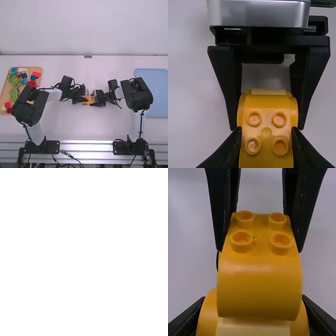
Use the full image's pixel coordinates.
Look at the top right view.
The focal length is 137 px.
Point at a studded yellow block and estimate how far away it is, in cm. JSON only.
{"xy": [266, 120], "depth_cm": 9.0}
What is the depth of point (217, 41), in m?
0.10
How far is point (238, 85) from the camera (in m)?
0.12
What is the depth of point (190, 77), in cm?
17.2
